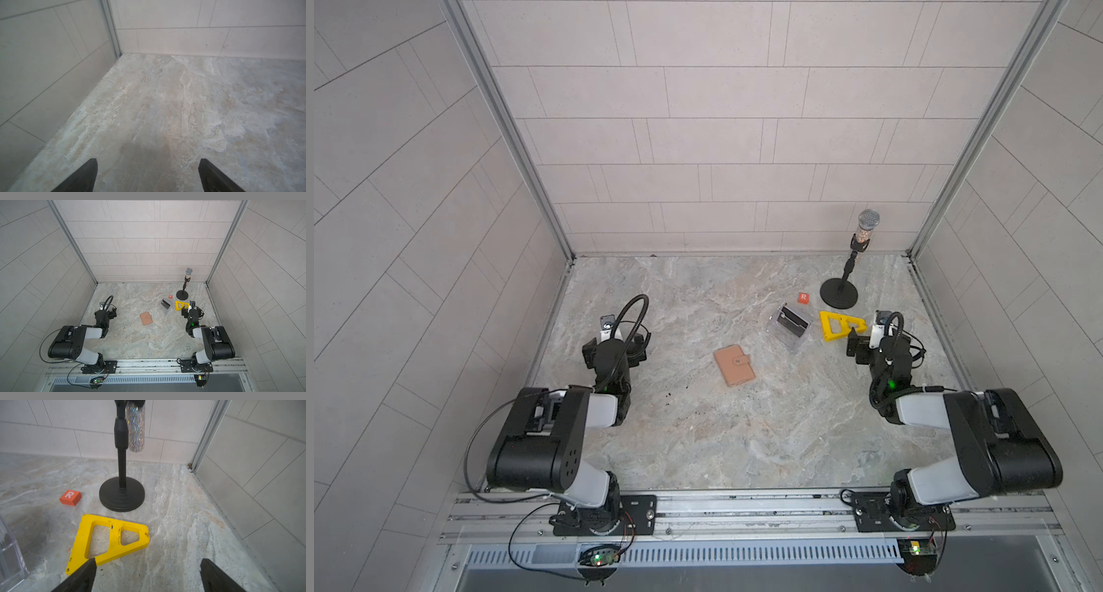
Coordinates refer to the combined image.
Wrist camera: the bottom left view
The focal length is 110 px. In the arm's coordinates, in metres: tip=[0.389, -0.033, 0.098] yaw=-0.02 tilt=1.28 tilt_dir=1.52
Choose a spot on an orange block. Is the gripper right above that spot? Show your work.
Orange block: pixel (70, 498)
Spot straight below the gripper: (139, 590)
Error right in the image ≈ -0.162 m
Error up in the image ≈ 0.148 m
Image right, in the arm's axes = (cos(yaw), sin(yaw)) = (cos(-0.02), sin(-0.02)) = (1.000, -0.020)
Image up, in the arm's axes = (-sin(yaw), cos(yaw)) = (0.020, 1.000)
Move = error right × image right + error up × image up = -0.162 × (1.000, -0.020) + 0.148 × (0.020, 1.000) = (-0.159, 0.151) m
Goal = tip + move = (0.389, -0.033) + (-0.159, 0.151) = (0.230, 0.118) m
Length of the move = √((-0.159)² + 0.151²) = 0.219 m
Lined up (within 0.02 m)? 0.219 ≥ 0.02, so no
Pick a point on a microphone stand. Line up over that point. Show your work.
Microphone stand: pixel (121, 498)
Spot straight below the gripper: (139, 590)
Error right in the image ≈ -0.053 m
Error up in the image ≈ 0.165 m
Image right, in the arm's axes = (cos(yaw), sin(yaw)) = (cos(-0.02), sin(-0.02)) = (1.000, -0.020)
Image up, in the arm's axes = (-sin(yaw), cos(yaw)) = (0.020, 1.000)
Move = error right × image right + error up × image up = -0.053 × (1.000, -0.020) + 0.165 × (0.020, 1.000) = (-0.050, 0.166) m
Goal = tip + move = (0.389, -0.033) + (-0.050, 0.166) = (0.339, 0.133) m
Length of the move = √((-0.050)² + 0.166²) = 0.173 m
Already lined up (within 0.02 m)? 0.173 ≥ 0.02, so no
